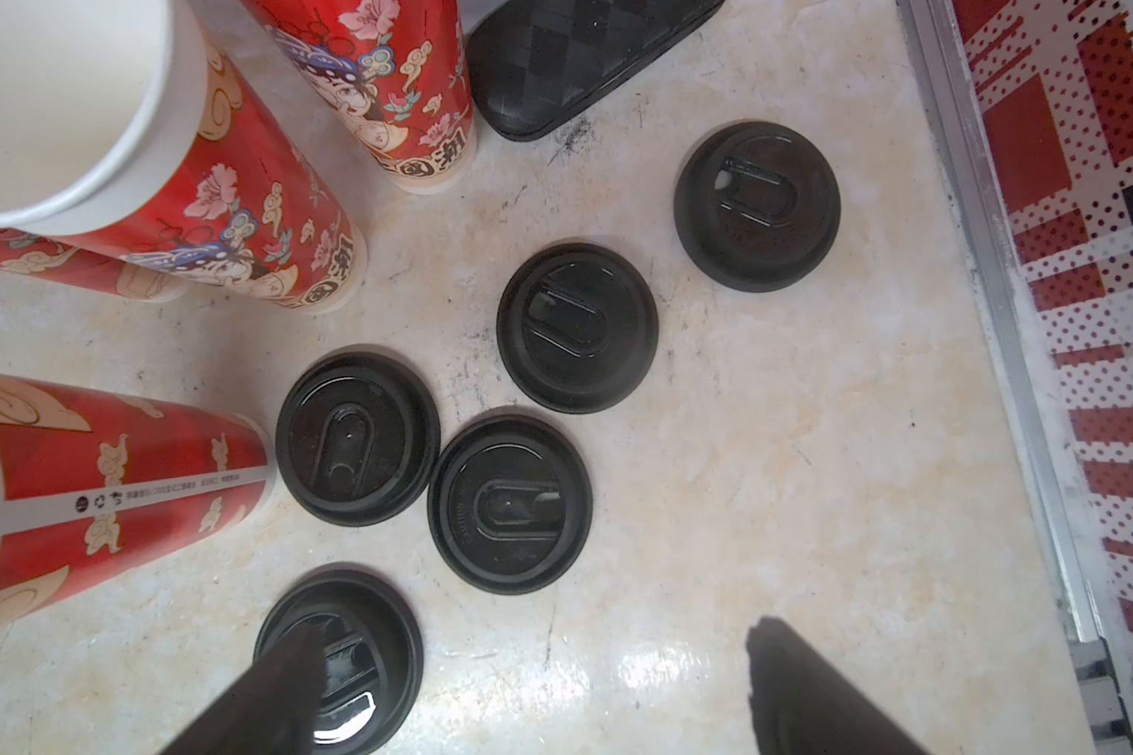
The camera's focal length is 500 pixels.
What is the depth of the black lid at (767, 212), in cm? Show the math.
Physical span ≈ 8.7 cm
Edge pixels: (684, 171), (831, 244)
Span in pixels = √((831 - 684)² + (244 - 171)²) = 164 px
Depth = focal length · physical span / span in pixels = 500 · 8.7 / 164 = 26.5 cm
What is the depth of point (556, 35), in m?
0.265
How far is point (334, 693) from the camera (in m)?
0.257
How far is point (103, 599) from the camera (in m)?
0.281
